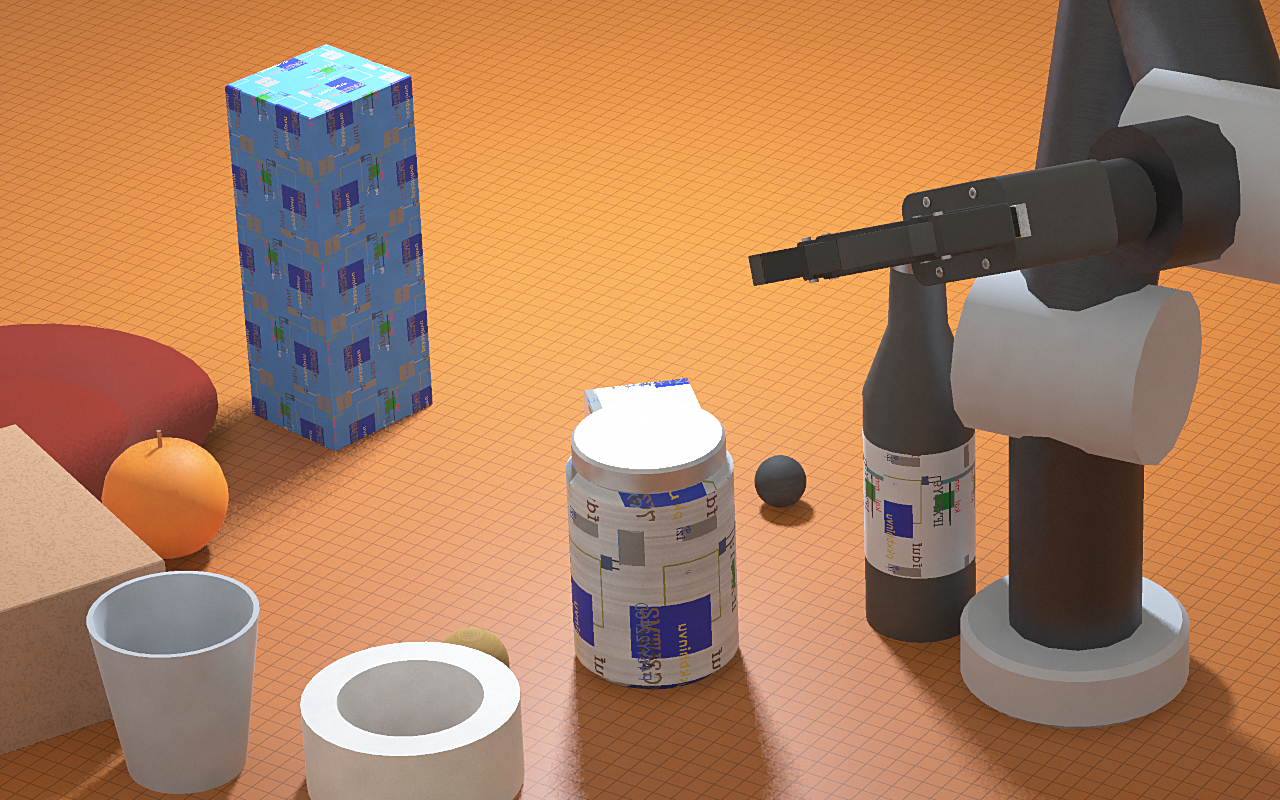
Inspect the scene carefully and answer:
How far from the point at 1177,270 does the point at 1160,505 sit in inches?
12.06

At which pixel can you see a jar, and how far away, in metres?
(652, 544), 2.381 metres

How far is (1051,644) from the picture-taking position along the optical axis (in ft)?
7.815

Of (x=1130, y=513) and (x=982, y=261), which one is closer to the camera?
(x=982, y=261)

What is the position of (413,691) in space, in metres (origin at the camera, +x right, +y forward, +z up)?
(-0.118, 2.380, -0.152)

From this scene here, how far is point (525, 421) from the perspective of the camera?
106.60 inches

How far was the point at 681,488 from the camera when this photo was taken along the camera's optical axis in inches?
93.48

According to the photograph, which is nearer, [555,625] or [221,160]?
[555,625]

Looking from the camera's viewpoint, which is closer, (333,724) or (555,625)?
(333,724)

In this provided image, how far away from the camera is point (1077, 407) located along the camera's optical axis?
2.297 m

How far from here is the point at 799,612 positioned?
2.495m

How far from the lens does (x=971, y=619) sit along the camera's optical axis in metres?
2.413

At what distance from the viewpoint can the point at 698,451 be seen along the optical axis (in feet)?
7.814

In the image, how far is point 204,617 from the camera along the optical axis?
7.816ft

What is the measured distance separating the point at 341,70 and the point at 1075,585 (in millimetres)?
566

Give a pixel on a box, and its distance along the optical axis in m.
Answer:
(330, 245), 2.626 m

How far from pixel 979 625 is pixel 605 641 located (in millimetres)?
198

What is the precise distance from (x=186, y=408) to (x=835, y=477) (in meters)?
0.393

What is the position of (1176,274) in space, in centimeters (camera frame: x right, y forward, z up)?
(33.6, 285.1, 7.9)
